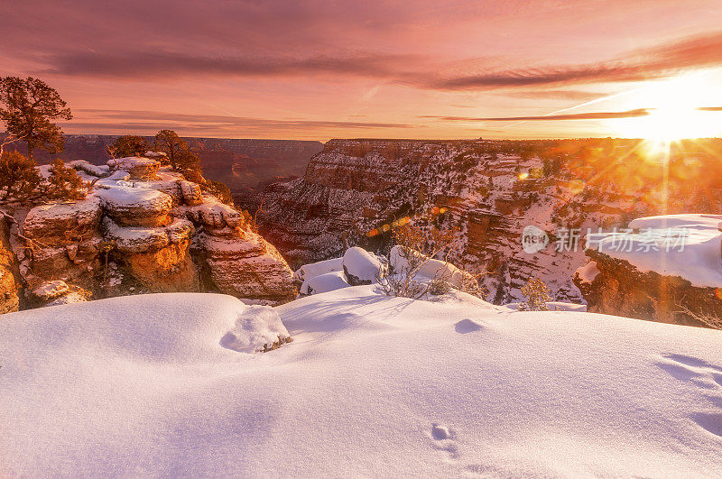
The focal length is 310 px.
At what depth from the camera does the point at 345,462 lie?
2496mm

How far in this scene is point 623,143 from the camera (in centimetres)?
3781

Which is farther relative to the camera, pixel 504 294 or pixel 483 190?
pixel 483 190

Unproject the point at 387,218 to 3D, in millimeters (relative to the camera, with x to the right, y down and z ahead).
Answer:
(3867, -3015, 44875)

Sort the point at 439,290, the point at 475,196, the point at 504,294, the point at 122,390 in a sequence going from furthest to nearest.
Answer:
1. the point at 475,196
2. the point at 504,294
3. the point at 439,290
4. the point at 122,390

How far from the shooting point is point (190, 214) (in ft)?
52.6

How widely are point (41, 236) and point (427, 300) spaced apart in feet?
47.2

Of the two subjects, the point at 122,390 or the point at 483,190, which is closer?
the point at 122,390

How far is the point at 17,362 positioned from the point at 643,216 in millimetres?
34734

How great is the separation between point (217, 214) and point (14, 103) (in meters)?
8.99

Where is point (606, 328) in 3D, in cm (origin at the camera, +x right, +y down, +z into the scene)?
(351, 127, 441)

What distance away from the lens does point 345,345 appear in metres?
4.71

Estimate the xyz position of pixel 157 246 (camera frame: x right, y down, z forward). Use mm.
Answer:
(-8912, 316, 13531)

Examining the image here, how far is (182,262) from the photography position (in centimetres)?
1491

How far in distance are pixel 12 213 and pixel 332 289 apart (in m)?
12.8

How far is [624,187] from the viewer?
28141 mm

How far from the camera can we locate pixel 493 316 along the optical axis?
5.77 meters

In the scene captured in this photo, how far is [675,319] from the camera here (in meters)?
10.3

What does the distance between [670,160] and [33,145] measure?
153ft

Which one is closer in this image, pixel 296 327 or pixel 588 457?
pixel 588 457

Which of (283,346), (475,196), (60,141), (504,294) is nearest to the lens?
(283,346)

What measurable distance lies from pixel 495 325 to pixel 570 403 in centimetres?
193

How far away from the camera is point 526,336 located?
14.4 feet
